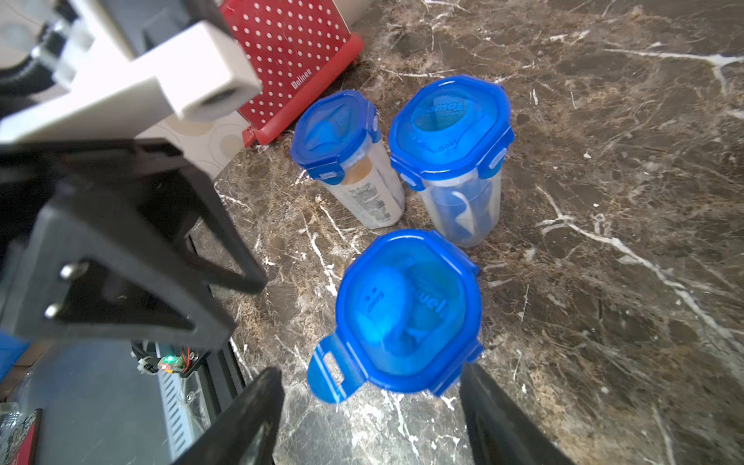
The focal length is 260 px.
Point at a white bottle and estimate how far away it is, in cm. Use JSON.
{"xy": [368, 197], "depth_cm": 28.5}
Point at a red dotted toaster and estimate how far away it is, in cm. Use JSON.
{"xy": [290, 52], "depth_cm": 45.7}
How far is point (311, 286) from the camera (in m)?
0.362
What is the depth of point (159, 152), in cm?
15.5
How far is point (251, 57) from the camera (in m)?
0.441
